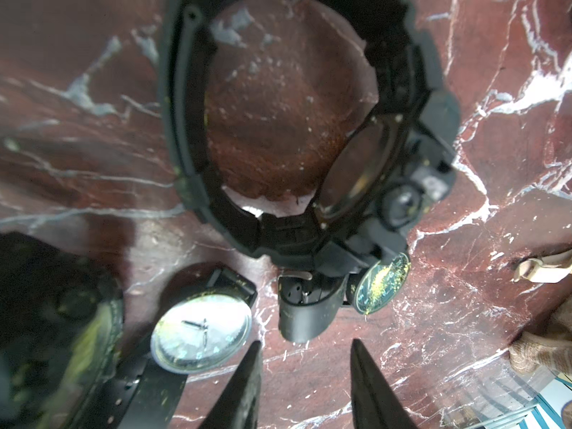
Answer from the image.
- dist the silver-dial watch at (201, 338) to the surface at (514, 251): 0.23m
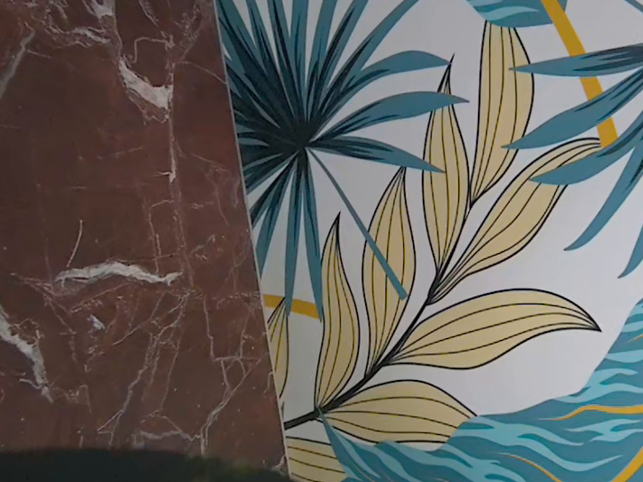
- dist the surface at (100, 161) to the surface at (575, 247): 0.44m
